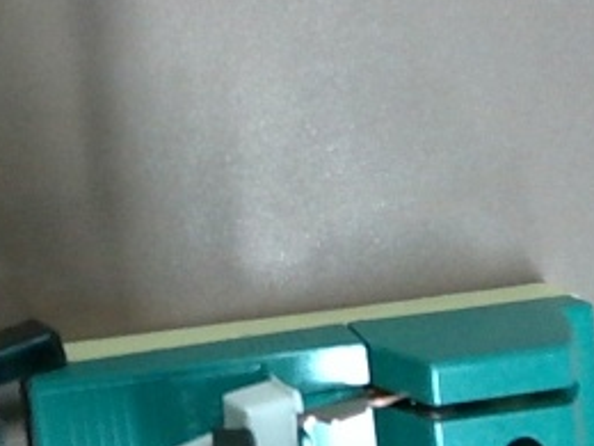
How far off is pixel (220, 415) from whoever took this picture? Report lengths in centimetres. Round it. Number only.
18
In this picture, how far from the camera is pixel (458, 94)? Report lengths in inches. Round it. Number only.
8
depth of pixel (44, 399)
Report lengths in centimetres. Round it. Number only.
17
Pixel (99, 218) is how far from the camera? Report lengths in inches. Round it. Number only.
8
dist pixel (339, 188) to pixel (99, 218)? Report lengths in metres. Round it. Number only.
0.06
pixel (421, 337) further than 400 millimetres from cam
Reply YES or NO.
NO.
